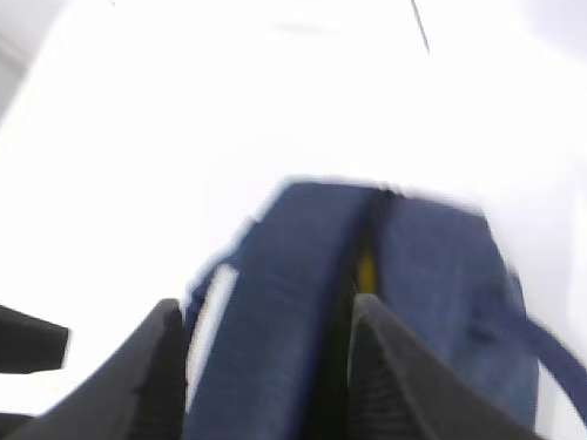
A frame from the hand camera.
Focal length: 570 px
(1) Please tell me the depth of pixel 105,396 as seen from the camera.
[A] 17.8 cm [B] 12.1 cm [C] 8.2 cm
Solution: [C] 8.2 cm
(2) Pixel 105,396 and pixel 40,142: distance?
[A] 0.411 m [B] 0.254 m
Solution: [A] 0.411 m
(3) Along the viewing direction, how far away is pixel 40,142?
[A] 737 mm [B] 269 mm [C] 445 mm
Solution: [C] 445 mm
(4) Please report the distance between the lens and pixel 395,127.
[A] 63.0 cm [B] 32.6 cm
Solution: [B] 32.6 cm
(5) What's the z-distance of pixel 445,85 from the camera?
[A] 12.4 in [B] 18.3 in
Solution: [A] 12.4 in
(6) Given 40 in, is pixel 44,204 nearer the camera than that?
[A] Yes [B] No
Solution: [A] Yes
